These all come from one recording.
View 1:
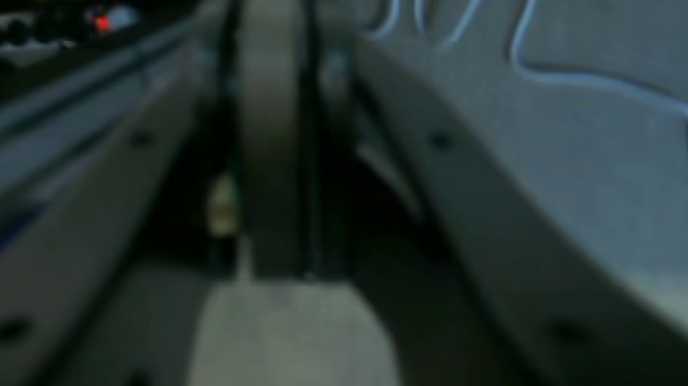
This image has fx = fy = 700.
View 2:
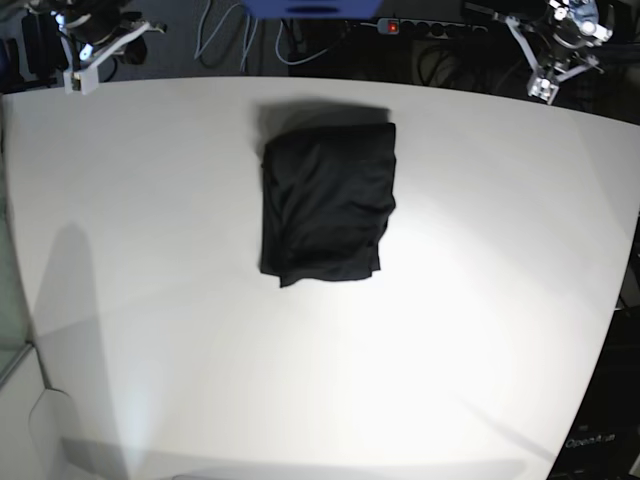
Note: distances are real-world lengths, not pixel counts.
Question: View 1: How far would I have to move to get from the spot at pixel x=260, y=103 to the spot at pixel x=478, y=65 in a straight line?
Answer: 84.1 centimeters

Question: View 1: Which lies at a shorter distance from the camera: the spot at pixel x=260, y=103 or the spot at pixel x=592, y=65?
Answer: The spot at pixel x=260, y=103

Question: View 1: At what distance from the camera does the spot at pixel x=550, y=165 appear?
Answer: 94.1 centimeters

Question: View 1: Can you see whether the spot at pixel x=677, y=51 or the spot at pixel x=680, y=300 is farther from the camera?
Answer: The spot at pixel x=680, y=300

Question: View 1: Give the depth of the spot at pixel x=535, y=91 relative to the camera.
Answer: 90.2 centimeters

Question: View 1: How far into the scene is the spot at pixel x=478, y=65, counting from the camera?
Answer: 89.8 centimeters

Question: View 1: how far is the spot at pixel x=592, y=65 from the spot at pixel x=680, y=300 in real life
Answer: 34.7 centimeters

